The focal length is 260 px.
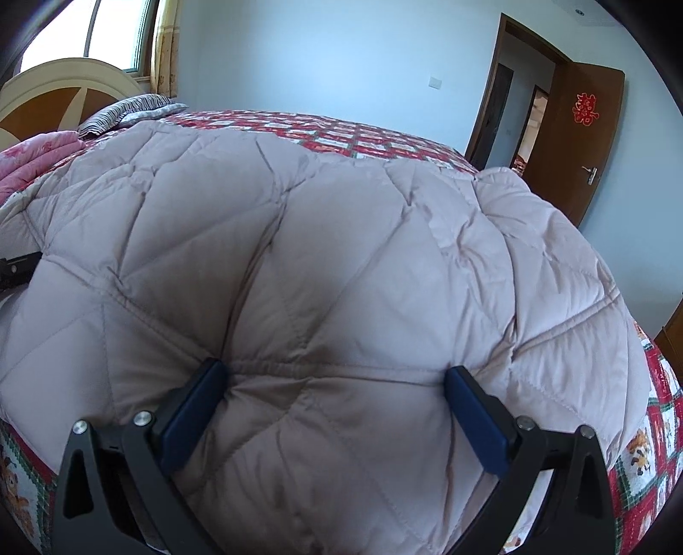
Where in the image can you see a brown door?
(585, 141)

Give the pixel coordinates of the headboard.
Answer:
(56, 90)

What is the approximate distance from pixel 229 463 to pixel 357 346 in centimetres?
6.5

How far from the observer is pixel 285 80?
1.561 metres

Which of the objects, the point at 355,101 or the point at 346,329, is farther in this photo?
the point at 355,101

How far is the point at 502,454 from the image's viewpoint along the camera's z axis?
5.2 centimetres

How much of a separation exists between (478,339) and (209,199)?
0.152m

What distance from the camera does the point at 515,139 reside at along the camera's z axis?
109.90 inches

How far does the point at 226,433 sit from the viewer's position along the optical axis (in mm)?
79

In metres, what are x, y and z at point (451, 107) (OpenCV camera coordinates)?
(0.968, -1.511, 1.596)

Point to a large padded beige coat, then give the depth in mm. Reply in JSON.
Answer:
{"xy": [342, 256], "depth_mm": 115}

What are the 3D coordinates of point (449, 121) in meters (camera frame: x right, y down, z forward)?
(0.965, -1.415, 1.681)

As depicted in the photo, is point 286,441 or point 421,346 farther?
point 421,346

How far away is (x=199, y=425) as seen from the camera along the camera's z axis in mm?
73

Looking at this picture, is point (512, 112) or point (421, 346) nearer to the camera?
point (421, 346)

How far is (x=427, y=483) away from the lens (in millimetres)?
69

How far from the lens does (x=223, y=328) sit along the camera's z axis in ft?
0.355

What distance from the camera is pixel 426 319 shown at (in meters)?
0.105

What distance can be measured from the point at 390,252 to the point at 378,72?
2.203m

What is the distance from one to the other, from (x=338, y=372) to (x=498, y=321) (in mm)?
85
